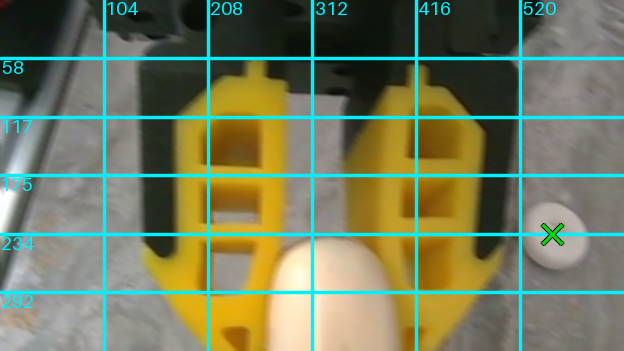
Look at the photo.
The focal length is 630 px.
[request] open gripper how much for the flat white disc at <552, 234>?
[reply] 50 millimetres
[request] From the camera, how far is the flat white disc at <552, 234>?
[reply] 436 millimetres
